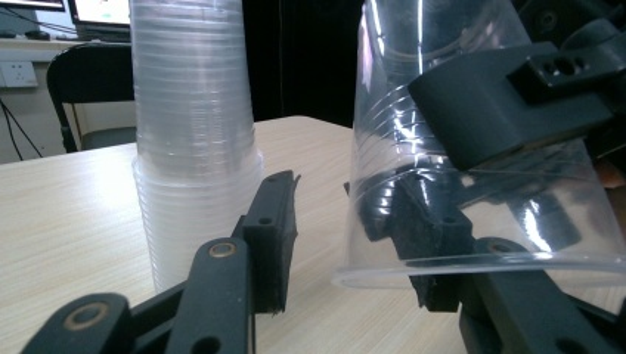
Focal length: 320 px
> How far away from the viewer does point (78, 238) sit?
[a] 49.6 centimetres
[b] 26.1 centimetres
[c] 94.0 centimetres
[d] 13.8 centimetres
[b]
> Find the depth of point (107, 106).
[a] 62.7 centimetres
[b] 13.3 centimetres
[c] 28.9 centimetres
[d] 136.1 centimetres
[d]
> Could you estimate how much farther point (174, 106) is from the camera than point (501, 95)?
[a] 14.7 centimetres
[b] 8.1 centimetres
[b]
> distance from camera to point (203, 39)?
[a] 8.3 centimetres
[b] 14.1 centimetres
[b]
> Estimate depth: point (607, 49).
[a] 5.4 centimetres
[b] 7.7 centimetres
[b]
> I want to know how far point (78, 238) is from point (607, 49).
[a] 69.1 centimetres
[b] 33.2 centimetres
[b]
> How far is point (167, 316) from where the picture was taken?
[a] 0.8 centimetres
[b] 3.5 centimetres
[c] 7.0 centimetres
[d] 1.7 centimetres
[c]
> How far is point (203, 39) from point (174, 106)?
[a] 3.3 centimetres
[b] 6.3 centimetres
[a]
